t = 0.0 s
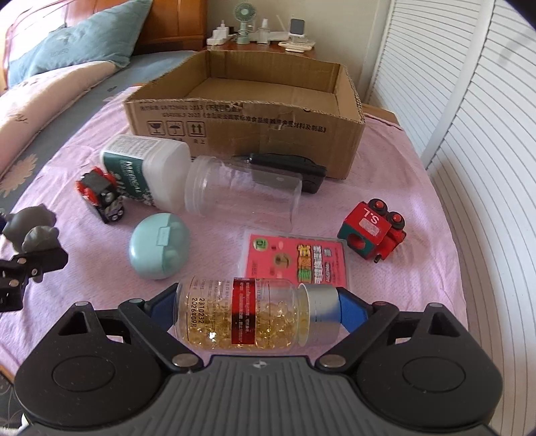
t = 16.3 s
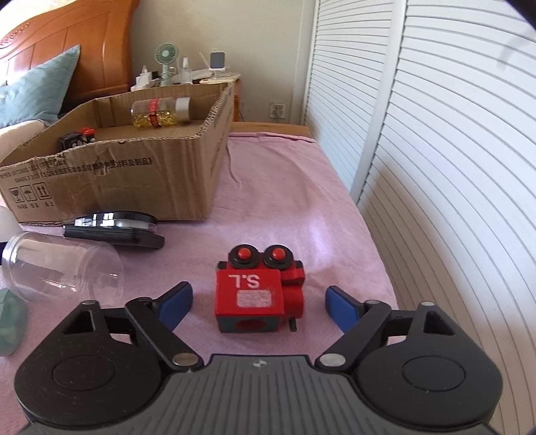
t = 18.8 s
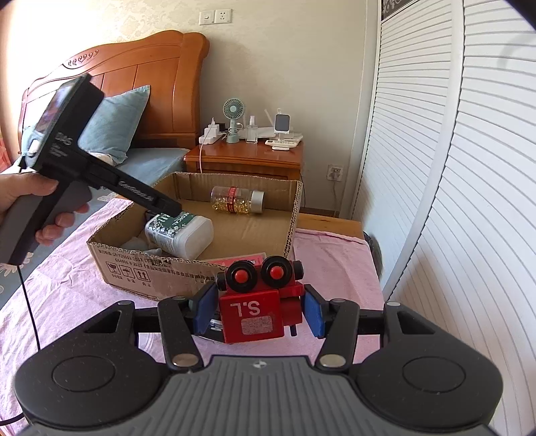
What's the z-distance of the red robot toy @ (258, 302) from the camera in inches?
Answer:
Somewhere near 4.8 in.
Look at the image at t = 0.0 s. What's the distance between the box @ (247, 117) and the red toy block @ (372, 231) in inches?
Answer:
My estimate is 6.0 in.
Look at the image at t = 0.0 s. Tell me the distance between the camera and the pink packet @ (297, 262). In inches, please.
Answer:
It's roughly 7.6 in from the lens.
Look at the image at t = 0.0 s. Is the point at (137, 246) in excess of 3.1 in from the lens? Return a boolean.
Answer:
True
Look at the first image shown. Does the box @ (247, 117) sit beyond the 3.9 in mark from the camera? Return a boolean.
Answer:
True
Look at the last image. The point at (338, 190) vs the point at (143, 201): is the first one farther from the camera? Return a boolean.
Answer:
True
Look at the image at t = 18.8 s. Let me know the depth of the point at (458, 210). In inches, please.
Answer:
Roughly 14.3 in.
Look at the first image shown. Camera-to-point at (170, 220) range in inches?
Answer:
The point at (170, 220) sits about 7.8 in away.
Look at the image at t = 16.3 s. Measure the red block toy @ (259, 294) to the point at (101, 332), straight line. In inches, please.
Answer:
It's about 3.4 in.
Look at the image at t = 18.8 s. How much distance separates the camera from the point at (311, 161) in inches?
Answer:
Roughly 51.7 in.
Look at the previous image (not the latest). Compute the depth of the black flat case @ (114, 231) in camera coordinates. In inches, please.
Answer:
That's 5.5 in.
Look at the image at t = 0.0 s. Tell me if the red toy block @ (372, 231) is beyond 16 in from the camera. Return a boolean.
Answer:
False
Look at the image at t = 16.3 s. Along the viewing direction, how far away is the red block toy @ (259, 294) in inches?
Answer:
Around 5.1 in.
